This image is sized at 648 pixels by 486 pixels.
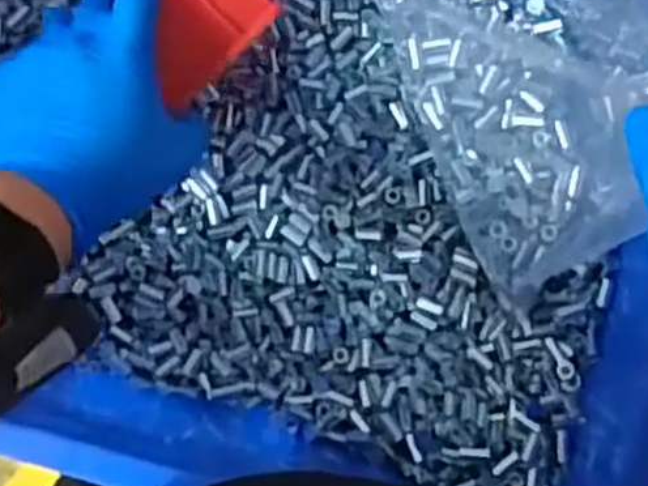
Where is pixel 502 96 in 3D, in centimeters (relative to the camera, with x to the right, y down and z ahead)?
(9.9, -8.1, 53.3)

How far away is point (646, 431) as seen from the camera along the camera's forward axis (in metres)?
0.483

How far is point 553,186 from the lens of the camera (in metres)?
0.534

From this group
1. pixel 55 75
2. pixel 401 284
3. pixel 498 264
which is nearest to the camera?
pixel 55 75

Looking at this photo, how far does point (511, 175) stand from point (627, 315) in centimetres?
10.0

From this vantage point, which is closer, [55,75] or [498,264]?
[55,75]

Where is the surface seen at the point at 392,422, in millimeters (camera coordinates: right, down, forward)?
(40, 99, 569)

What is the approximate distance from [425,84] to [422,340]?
15.1 cm

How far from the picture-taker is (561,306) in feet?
1.809

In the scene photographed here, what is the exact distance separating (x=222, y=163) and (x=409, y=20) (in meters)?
0.159

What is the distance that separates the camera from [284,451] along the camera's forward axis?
58.4 cm

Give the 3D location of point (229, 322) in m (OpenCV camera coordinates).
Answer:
(-0.057, 0.047, 0.617)

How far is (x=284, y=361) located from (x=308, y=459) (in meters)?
0.059

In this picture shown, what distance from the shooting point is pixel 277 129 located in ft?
2.043

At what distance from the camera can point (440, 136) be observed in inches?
21.23

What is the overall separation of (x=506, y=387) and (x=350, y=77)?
0.210 meters

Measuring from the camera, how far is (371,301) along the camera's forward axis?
602 mm

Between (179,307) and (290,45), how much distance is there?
0.175 metres

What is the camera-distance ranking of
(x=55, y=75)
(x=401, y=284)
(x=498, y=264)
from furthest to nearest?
(x=401, y=284) → (x=498, y=264) → (x=55, y=75)

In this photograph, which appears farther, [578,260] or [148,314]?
[148,314]

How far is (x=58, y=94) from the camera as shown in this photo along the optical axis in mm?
481

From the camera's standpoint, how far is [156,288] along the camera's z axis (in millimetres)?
614

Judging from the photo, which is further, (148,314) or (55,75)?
(148,314)
